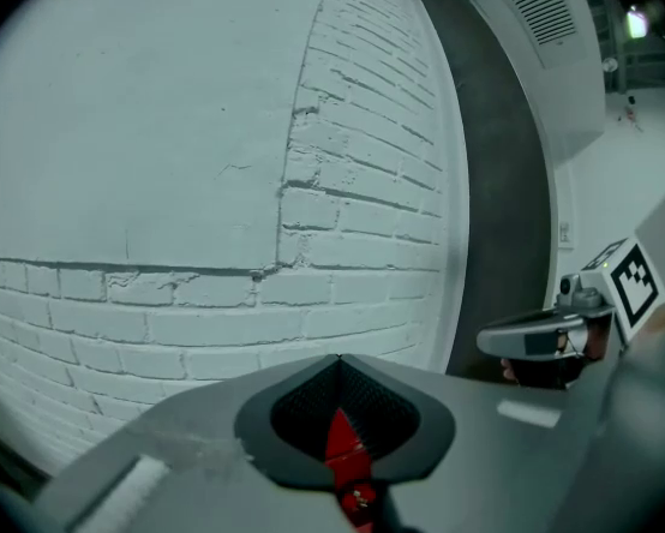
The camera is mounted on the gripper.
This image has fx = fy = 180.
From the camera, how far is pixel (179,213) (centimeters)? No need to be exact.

19cm

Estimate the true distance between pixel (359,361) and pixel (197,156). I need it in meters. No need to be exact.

0.30m

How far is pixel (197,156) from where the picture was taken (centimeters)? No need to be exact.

19cm

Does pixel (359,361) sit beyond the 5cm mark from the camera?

Yes

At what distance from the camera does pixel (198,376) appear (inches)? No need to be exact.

9in

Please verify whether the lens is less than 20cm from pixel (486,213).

No

